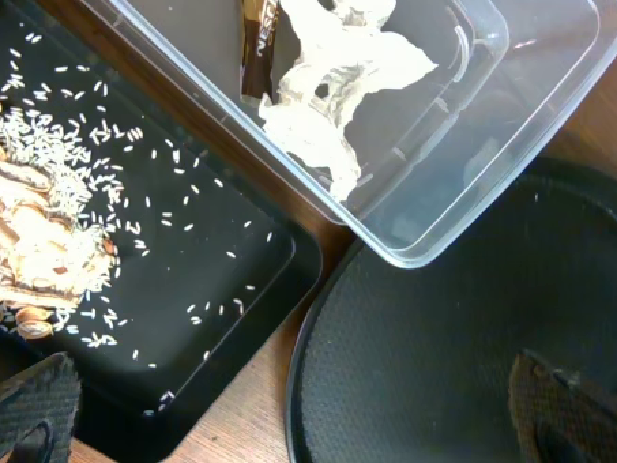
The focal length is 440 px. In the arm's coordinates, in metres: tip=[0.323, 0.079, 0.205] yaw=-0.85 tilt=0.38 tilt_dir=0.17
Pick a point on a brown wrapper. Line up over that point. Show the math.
Brown wrapper: pixel (256, 40)
Spot straight below the gripper: (233, 227)
Gap right in the image ≈ 0.012 m
Gap up in the image ≈ 0.113 m
Image right, in the arm's axes = (cos(yaw), sin(yaw)) = (cos(-0.85), sin(-0.85)) = (0.660, -0.751)
Image up, in the arm's axes = (-sin(yaw), cos(yaw)) = (0.751, 0.660)
Move = gap right × image right + gap up × image up = 0.012 × (0.660, -0.751) + 0.113 × (0.751, 0.660) = (0.093, 0.066) m
Goal = tip + move = (0.323, 0.079) + (0.093, 0.066) = (0.416, 0.145) m
Distance to move = √(0.093² + 0.066²) = 0.114 m
Lined up before moving (within 0.02 m)? 0.114 ≥ 0.02, so no
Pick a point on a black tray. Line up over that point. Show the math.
Black tray: pixel (559, 281)
Spot straight below the gripper: (233, 227)
Gap right in the image ≈ 0.270 m
Gap up in the image ≈ -0.051 m
Image right, in the arm's axes = (cos(yaw), sin(yaw)) = (cos(-0.85), sin(-0.85)) = (0.660, -0.751)
Image up, in the arm's axes = (-sin(yaw), cos(yaw)) = (0.751, 0.660)
Move = gap right × image right + gap up × image up = 0.270 × (0.660, -0.751) + (-0.051) × (0.751, 0.660) = (0.140, -0.236) m
Goal = tip + move = (0.323, 0.079) + (0.140, -0.236) = (0.463, -0.157) m
Distance to move = √(0.140² + (-0.236)²) = 0.274 m
Lined up before moving (within 0.02 m)? 0.274 ≥ 0.02, so no
